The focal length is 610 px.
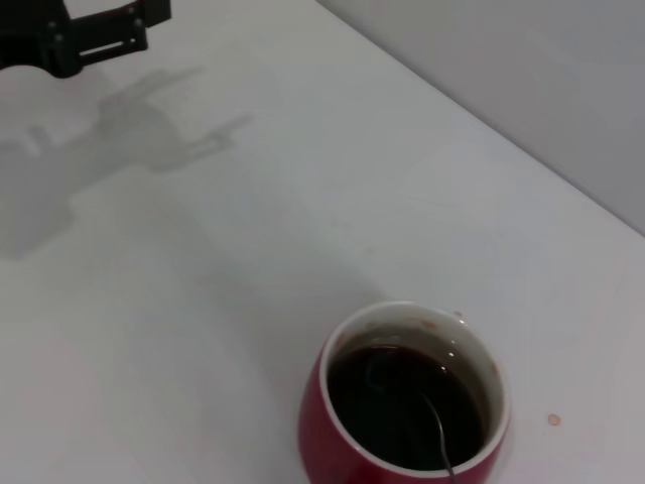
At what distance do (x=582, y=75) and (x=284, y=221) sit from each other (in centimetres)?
20.6

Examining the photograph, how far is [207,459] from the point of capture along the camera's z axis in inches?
12.09

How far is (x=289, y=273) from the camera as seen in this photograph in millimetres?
376

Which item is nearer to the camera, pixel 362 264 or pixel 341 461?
pixel 341 461

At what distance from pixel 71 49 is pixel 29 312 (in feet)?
0.48

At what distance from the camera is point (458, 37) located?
0.43m

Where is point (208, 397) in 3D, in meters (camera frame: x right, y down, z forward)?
(-0.064, 0.082, 0.326)

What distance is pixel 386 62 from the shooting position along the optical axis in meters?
0.51

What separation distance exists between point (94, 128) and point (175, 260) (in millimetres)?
132

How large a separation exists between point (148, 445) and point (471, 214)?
24.8 centimetres

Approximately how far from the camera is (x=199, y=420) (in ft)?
1.04

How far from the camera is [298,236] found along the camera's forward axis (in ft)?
1.29

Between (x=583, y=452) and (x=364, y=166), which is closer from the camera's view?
(x=583, y=452)

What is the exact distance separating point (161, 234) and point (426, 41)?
24.5 centimetres

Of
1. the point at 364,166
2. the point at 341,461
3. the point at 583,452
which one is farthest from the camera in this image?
the point at 364,166

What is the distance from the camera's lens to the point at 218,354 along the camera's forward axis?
34.1cm

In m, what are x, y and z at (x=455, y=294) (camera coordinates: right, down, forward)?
(0.078, 0.032, 0.377)

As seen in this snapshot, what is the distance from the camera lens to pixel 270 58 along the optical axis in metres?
0.50

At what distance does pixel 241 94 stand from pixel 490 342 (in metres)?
0.26

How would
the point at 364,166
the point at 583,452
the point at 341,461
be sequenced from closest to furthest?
1. the point at 341,461
2. the point at 583,452
3. the point at 364,166

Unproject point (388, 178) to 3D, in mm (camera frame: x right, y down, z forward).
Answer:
(42, -46, 430)

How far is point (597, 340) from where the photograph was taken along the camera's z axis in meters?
0.37

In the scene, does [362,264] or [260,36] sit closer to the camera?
[362,264]
